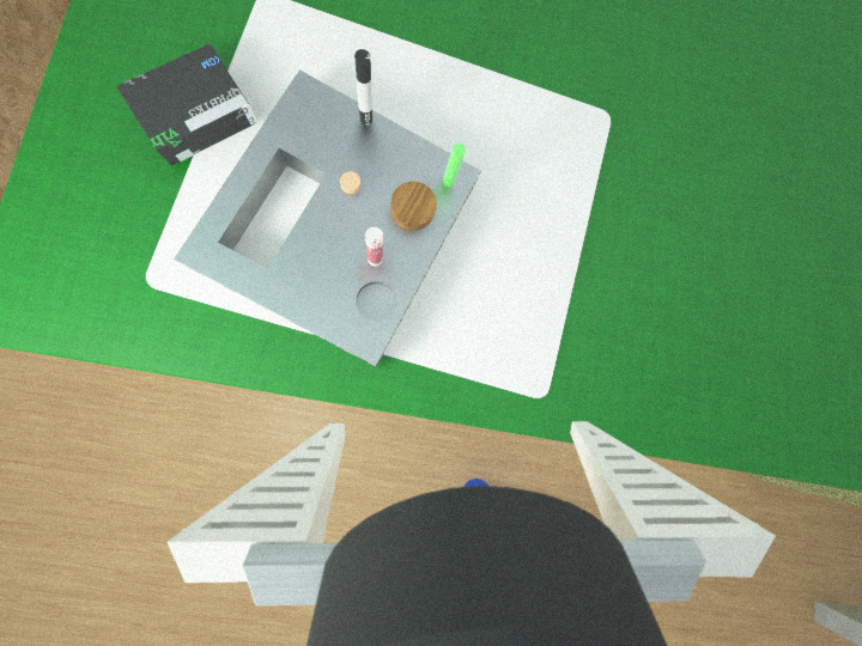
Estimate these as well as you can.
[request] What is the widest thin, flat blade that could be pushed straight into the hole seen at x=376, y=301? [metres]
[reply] 0.032
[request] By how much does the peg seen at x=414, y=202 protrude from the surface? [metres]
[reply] 0.013
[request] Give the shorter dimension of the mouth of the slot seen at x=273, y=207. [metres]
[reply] 0.043
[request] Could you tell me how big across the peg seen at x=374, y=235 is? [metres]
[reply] 0.012
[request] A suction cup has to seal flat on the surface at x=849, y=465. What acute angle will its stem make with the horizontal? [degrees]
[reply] 90
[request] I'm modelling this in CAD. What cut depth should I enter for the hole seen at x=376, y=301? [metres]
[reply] 0.010
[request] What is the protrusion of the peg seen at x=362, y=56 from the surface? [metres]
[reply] 0.070
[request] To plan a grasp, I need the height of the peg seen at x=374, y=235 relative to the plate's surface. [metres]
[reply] 0.056
